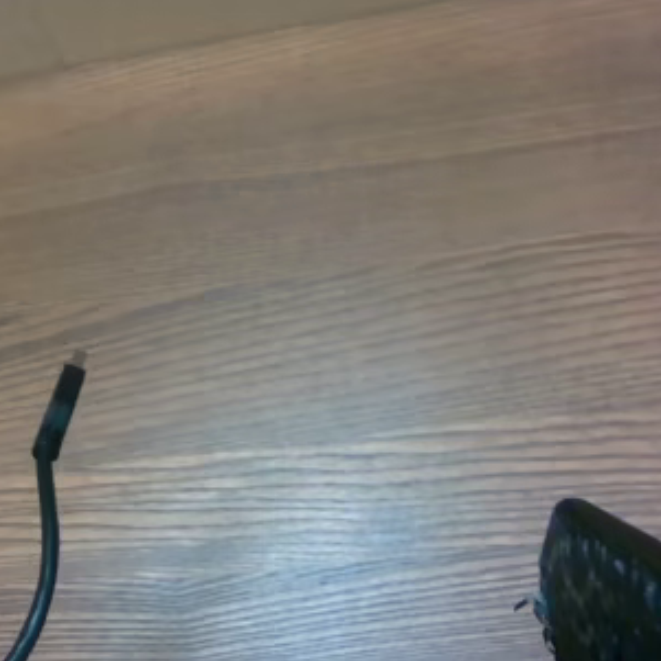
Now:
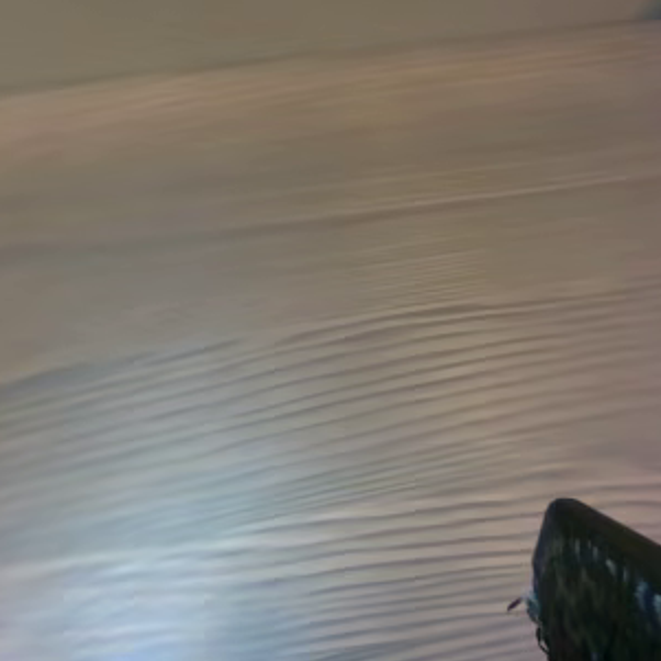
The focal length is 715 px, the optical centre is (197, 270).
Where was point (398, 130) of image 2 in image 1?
[545, 66]
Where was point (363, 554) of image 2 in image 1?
[499, 463]
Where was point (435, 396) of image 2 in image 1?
[579, 320]
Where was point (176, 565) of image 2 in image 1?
[317, 463]
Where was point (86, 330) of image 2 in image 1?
[235, 257]
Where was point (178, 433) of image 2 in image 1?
[320, 348]
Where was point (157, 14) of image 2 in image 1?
out of view
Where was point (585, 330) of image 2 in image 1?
out of view
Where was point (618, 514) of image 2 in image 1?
out of view
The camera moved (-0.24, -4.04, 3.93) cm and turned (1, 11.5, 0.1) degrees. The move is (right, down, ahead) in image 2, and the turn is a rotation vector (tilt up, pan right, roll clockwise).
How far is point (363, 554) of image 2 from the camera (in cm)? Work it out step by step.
In image 1: (499, 463)
Lens distortion: small
Without the rotation = (499, 463) rotated by (-1, -11.5, -0.1) degrees = (342, 464)
Parallax in y = 464 - 554 = -90 px
Pixels from centre = 464 - 270 = 194 px
Depth = (focal length * move down - pixels from centre * move ahead) / parallax = (715 * (-4.04) - 194 * 3.93) / (-90) = (-2888.6 - 762.42) / (-90) = -3651.02 / (-90) = 40.6 cm
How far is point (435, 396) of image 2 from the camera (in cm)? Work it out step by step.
In image 1: (579, 320)
Lens distortion: small
Without the rotation = (579, 320) rotated by (-1, -11.5, -0.1) degrees = (411, 328)
Parallax in y = 328 - 396 = -68 px
Pixels from centre = 328 - 270 = 58 px
Depth = (focal length * move down - pixels from centre * move ahead) / parallax = (715 * (-4.04) - 58 * 3.93) / (-68) = (-2888.6 - 227.94) / (-68) = -3116.54 / (-68) = 45.8 cm
